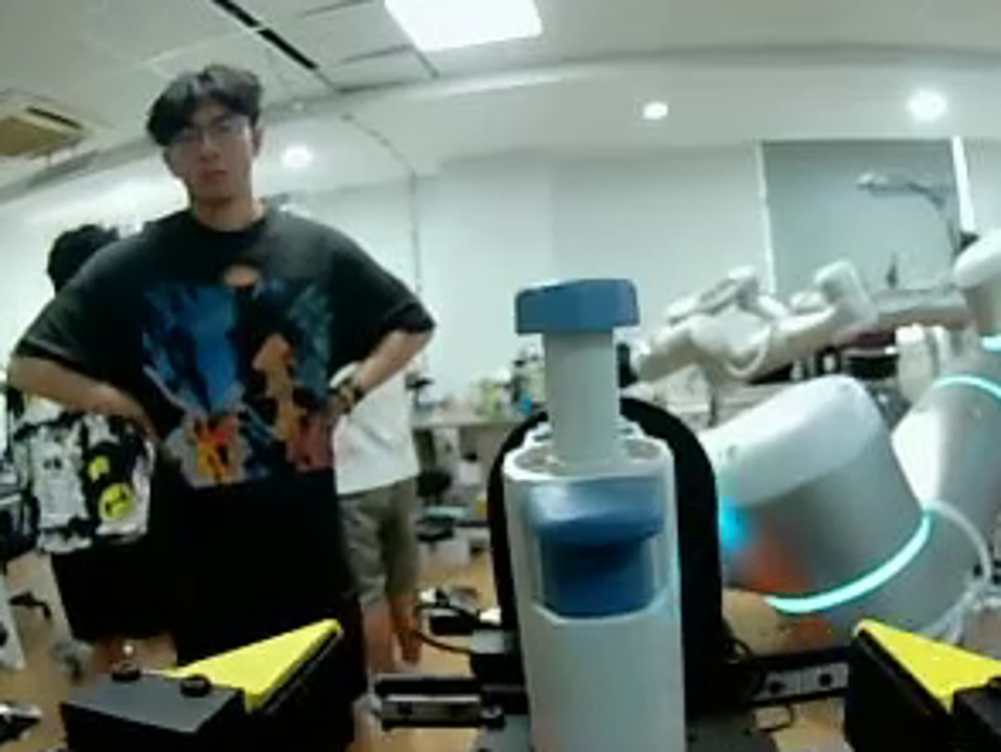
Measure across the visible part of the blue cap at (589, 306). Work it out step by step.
Real size ≈ 1.7 cm
Opposite edges: (515, 306), (634, 306)
Size in pixels = 634 - 515 = 119 px
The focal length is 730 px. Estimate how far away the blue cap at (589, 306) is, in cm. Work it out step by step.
Depth = focal length · real size / size in pixels = 730 · 1.7 / 119 = 10.4 cm
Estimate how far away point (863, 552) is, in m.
0.333
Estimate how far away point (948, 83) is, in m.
3.785
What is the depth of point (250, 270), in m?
1.205
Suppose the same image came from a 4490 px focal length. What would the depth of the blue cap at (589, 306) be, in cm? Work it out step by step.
Depth = focal length · real size / size in pixels = 4490 · 1.7 / 119 = 64.1 cm
